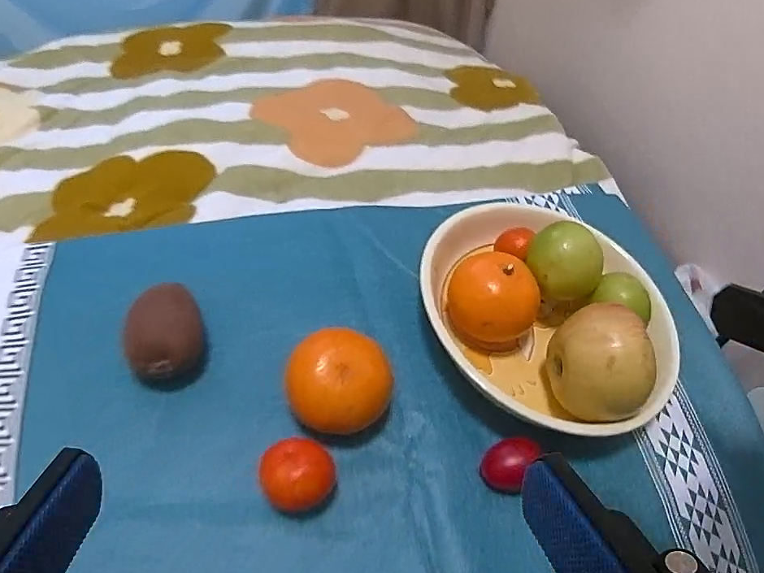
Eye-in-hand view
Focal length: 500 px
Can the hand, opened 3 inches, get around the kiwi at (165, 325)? Yes.
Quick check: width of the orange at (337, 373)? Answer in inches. 2.2 inches.
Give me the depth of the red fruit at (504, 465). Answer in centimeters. 24.5 centimeters.
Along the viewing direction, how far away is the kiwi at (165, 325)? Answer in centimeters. 27.5 centimeters.
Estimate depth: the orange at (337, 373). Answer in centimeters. 25.2 centimeters.
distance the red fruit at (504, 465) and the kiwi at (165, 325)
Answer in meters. 0.202 meters.
